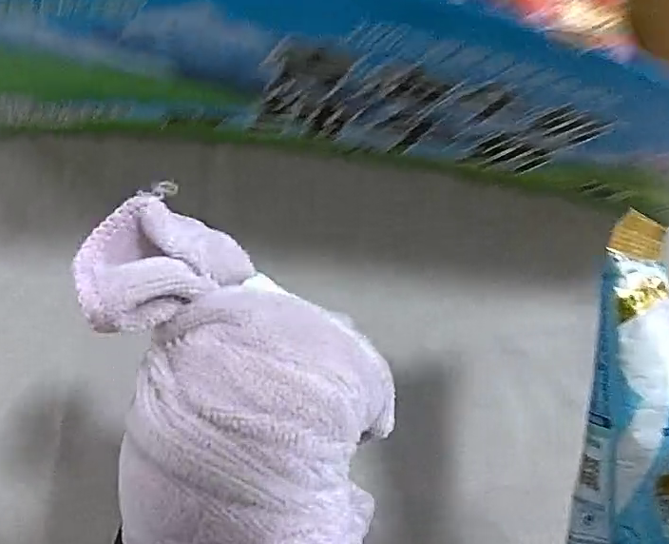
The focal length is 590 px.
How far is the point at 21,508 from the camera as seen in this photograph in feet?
0.487

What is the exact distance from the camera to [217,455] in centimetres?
7.2

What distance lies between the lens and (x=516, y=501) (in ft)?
0.636

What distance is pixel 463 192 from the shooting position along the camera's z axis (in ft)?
0.715

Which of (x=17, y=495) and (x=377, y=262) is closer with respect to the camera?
(x=17, y=495)

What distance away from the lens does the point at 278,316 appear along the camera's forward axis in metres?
0.083

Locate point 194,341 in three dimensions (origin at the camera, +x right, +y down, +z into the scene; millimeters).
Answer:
(-19, 9, 76)

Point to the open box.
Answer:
(324, 45)

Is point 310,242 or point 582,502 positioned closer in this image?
point 582,502

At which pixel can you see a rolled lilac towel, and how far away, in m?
(251, 455), 0.073 m

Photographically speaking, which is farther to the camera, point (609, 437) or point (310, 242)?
point (310, 242)

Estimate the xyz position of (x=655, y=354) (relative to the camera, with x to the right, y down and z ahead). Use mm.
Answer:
(78, 16, 124)

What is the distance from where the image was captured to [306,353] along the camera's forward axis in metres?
0.082

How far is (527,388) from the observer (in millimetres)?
205

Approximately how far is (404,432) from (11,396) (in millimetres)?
128

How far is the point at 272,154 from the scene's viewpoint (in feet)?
0.658

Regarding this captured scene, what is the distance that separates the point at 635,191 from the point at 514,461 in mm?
117

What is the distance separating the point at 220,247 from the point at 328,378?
26mm

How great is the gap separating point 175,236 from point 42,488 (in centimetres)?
11.7
